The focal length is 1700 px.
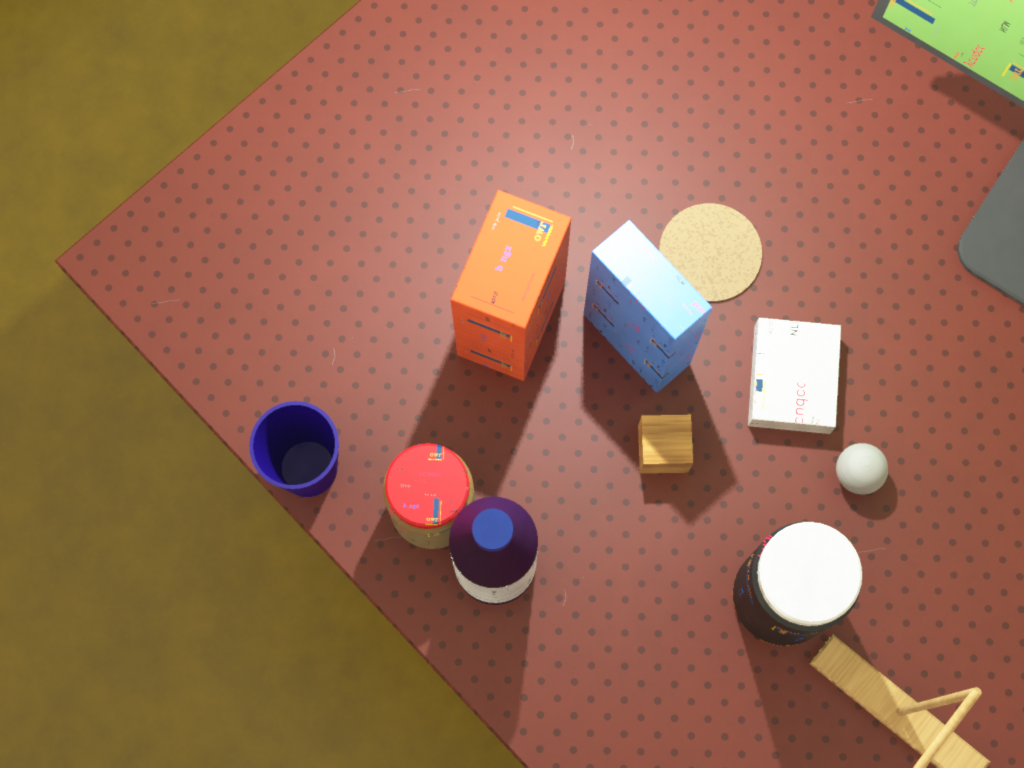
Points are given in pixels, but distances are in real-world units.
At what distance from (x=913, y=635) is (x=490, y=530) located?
39.9 cm

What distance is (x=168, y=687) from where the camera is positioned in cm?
215.1

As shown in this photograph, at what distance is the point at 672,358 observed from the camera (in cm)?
135.9

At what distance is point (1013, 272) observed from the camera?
4.833ft

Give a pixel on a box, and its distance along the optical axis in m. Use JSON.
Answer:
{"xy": [794, 376], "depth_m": 1.432}

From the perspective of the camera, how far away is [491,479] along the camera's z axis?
4.722ft

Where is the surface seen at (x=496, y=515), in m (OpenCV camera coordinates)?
(-0.011, 0.097, 1.245)

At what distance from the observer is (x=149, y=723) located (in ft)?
7.02

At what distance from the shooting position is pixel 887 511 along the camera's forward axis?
143.2 centimetres

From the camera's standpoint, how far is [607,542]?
1.43 metres

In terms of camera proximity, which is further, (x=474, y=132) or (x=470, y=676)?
(x=474, y=132)

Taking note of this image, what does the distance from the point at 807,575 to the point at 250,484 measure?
1.10 metres

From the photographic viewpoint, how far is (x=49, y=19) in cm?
237.7

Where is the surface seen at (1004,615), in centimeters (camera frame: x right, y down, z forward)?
(41.0, 19.3, 141.1)

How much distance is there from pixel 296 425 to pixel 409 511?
0.461ft

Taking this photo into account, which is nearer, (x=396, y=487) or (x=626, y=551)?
(x=396, y=487)

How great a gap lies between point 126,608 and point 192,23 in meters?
0.82

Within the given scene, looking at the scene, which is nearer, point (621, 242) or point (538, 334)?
point (621, 242)
